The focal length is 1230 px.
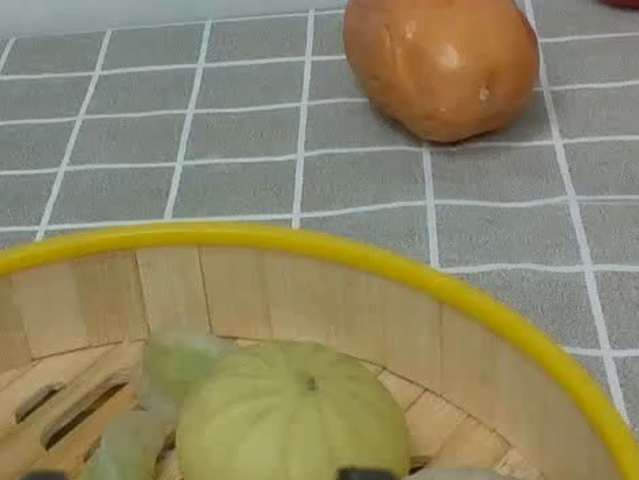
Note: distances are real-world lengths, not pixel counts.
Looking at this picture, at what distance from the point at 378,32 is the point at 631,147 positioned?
79mm

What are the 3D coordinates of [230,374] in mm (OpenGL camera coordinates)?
(-20, -30, -275)

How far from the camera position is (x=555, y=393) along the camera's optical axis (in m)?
0.26

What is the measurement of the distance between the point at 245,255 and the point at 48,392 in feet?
0.20

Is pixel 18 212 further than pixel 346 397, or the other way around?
pixel 18 212

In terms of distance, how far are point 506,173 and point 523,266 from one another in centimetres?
4.0

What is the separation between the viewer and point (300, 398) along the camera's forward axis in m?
0.26

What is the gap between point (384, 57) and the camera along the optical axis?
0.35m

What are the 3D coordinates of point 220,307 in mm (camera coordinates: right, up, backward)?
(-25, -17, -309)

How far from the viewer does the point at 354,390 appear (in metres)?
0.27

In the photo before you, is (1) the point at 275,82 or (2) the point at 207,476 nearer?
(2) the point at 207,476

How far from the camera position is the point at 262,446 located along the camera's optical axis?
9.95 inches

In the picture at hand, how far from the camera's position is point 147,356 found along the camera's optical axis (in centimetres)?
30.1

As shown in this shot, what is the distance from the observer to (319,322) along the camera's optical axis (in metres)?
0.30

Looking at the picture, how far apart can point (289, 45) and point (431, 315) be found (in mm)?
157

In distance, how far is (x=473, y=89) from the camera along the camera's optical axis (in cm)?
34.1

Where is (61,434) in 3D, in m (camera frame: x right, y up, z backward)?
(-0.062, -0.047, -0.291)

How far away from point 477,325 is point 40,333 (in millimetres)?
109

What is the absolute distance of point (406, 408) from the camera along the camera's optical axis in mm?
288

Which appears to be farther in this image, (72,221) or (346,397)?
(72,221)

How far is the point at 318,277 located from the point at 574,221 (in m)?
0.08
